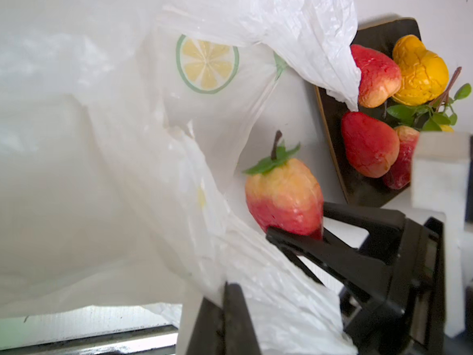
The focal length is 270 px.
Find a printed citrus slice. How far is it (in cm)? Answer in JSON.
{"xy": [208, 62], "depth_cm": 26.5}
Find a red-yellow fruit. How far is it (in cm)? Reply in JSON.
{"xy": [372, 143], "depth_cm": 31.4}
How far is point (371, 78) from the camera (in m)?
0.325
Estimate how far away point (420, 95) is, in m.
0.335
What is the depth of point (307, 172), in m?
0.209
